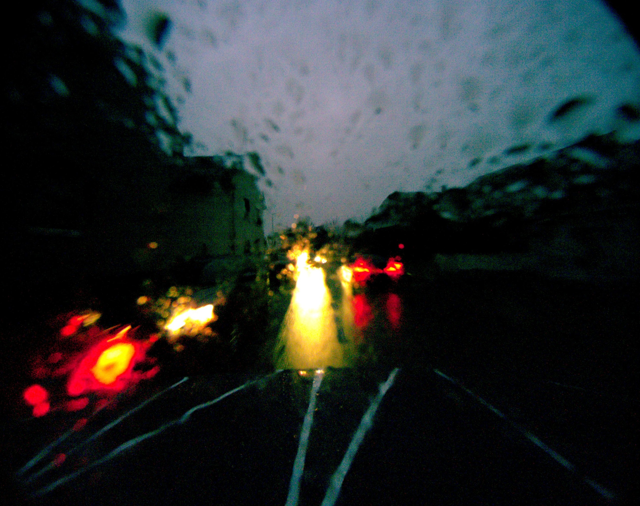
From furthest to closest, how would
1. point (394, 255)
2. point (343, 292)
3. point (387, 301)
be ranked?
point (394, 255), point (343, 292), point (387, 301)

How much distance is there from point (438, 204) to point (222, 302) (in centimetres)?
3573

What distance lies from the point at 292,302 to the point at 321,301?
3.39 ft

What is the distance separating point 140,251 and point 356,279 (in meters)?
7.18

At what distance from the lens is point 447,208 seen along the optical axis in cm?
2453

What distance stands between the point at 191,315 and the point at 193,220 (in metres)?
12.0

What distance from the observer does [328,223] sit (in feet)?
159

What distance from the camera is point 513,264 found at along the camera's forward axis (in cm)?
988

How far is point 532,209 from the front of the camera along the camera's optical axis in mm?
16114

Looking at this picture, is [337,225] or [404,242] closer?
[404,242]

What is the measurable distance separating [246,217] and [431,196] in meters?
29.9

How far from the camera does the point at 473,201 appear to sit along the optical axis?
2061cm

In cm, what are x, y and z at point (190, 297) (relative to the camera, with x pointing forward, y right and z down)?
(348, -202, 64)

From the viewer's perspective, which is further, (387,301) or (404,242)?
(404,242)

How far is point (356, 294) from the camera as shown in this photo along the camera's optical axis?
900cm

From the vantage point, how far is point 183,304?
3.14 meters

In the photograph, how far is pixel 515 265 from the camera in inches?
389

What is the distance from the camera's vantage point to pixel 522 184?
1675 centimetres

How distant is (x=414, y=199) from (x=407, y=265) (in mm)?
23700

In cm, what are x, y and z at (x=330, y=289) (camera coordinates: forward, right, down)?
(1028, 45, 157)

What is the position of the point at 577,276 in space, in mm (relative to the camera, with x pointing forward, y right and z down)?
(8472, 9650, 793)

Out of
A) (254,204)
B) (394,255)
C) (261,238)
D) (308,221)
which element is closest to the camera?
(394,255)
